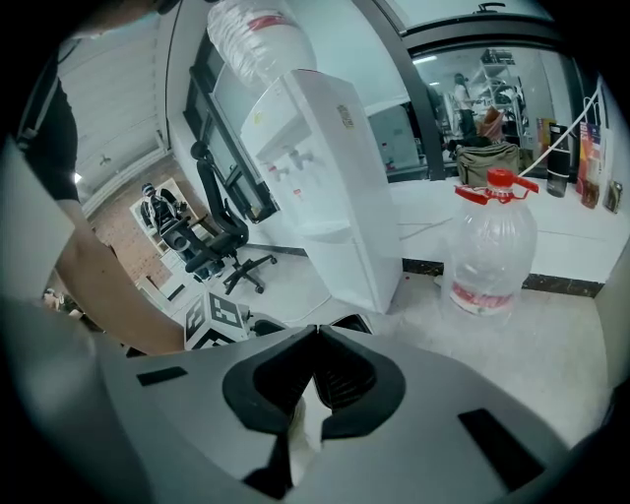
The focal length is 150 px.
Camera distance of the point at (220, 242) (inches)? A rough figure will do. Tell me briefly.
The point at (220, 242) sits about 39 inches away.
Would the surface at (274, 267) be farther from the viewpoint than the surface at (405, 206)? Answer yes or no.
Yes.
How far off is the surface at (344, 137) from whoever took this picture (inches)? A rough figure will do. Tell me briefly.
The surface at (344, 137) sits about 12 inches away.
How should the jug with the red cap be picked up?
Grip it by its red handle
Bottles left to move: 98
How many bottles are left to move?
There are 98 bottles left to move.
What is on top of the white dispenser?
A large clear water bottle
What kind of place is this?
It looks like an indoor office or workspace with a pale floor.
